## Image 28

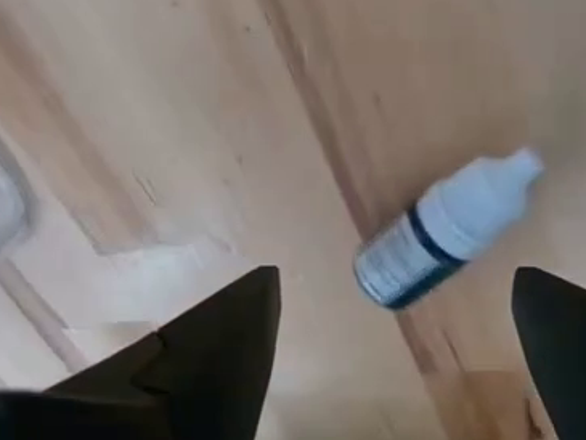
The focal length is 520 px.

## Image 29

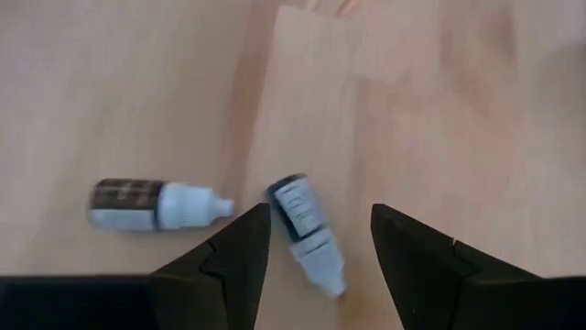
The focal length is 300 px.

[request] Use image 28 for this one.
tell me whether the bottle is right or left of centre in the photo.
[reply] right
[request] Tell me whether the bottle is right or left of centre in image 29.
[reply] left
